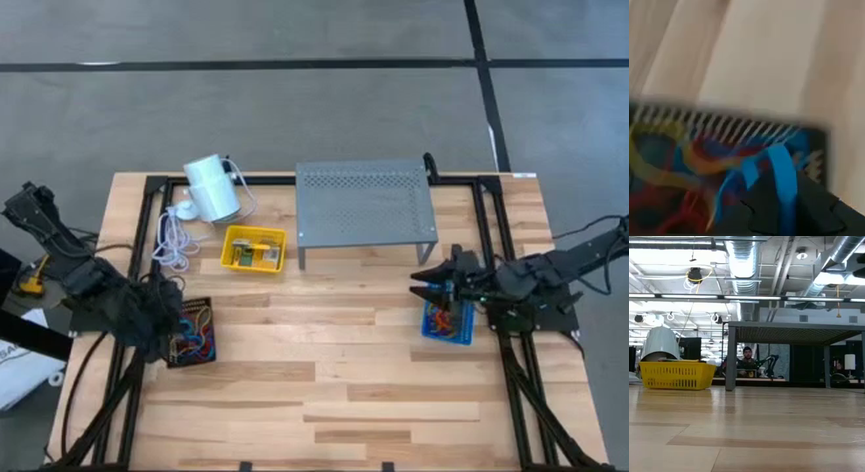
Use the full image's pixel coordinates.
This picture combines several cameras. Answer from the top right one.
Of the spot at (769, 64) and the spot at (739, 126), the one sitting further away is the spot at (769, 64).
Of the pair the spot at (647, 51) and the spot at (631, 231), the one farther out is the spot at (647, 51).
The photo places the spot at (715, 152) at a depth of 0.22 m.
